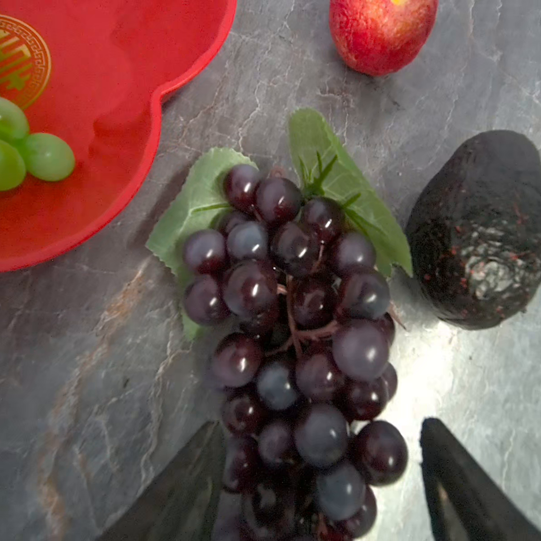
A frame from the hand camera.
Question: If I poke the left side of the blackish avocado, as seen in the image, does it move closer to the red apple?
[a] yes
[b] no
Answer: b

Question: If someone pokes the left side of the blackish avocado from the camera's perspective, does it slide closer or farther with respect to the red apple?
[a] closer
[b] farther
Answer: b

